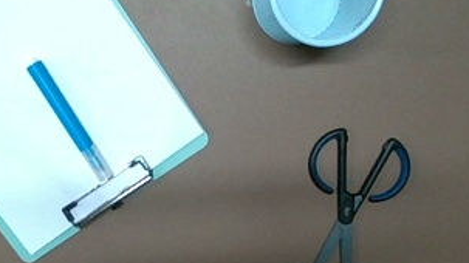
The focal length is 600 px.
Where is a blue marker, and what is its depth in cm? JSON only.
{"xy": [37, 68], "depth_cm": 55.1}
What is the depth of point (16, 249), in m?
0.60
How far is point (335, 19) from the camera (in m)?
0.54
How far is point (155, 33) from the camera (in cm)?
55.9
